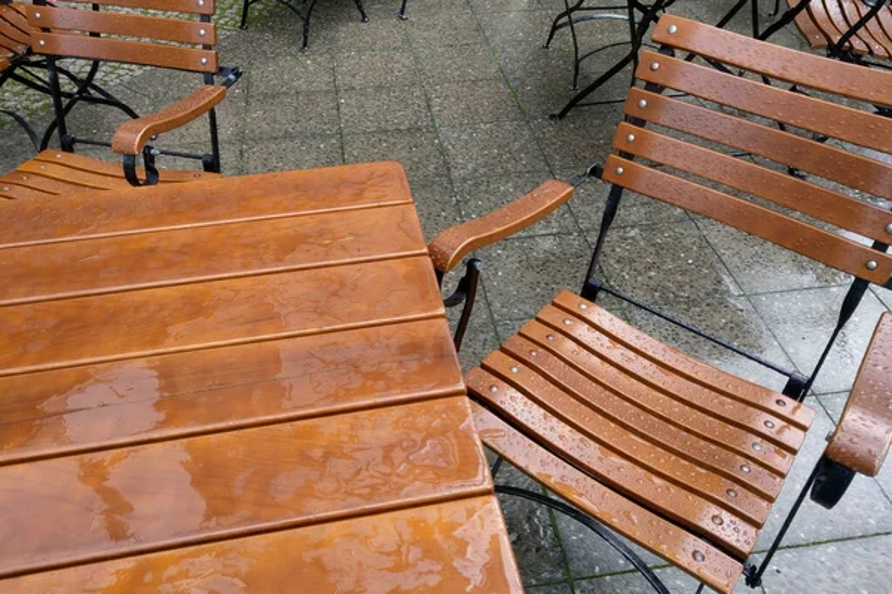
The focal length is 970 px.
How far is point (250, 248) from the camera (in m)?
1.271
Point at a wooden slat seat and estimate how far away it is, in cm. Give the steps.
Pixel: (642, 431)
Opposite edges: (497, 351), (773, 499)
Apparent size = sqrt((773 - 497)**2 + (499 - 351)**2) = 313 px
Physical size ~ 42.5 cm
Distance from the camera = focal length * physical size / apparent size = 970 * 42.5 / 313 = 131.7 cm
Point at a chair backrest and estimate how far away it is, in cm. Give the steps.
Pixel: (772, 140)
Opposite edges: (638, 86), (891, 214)
Apparent size = sqrt((891 - 638)**2 + (214 - 86)**2) = 284 px
Physical size ~ 40.9 cm
Distance from the camera = focal length * physical size / apparent size = 970 * 40.9 / 284 = 139.7 cm
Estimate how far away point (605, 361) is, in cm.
139.8
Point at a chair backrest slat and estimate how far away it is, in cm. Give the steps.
Pixel: (752, 220)
Opposite edges: (607, 164), (889, 271)
Apparent size = sqrt((889 - 607)**2 + (271 - 164)**2) = 302 px
Physical size ~ 44.1 cm
Distance from the camera = focal length * physical size / apparent size = 970 * 44.1 / 302 = 141.6 cm
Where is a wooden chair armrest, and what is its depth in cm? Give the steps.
Pixel: (867, 409)
Opposite edges: (855, 471), (888, 314)
Apparent size = sqrt((888 - 855)**2 + (471 - 314)**2) = 160 px
Physical size ~ 18.4 cm
Distance from the camera = focal length * physical size / apparent size = 970 * 18.4 / 160 = 111.5 cm
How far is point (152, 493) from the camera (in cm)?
100.3
